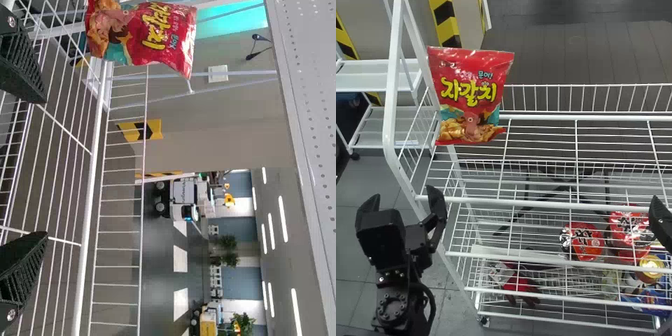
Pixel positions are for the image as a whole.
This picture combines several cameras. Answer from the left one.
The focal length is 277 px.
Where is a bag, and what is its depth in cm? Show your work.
Position in the image: (141, 34)
Edges: (85, 30), (194, 43)
Apparent size = sqrt((194 - 85)^2 + (43 - 30)^2) = 110 px
True size: about 20.8 cm
Depth = focal length * true size / apparent size = 277 * 20.8 / 110 = 52.4 cm
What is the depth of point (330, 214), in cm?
38.2
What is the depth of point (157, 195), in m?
4.610
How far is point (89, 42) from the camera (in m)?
0.515
